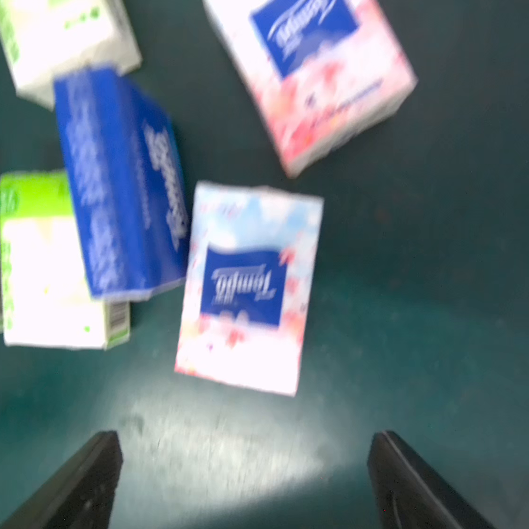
With 7cm more along my pointing direction, would I still be short of the pink packet at (x=248, y=286)? Answer in JSON.
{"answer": false}
Move the end effector until it points at the pink packet at (x=248, y=286) — how far in each direction, sideways and vertical (cm)? Answer in JSON. Positive means left and down.
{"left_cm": -0.2, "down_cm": -2.7}
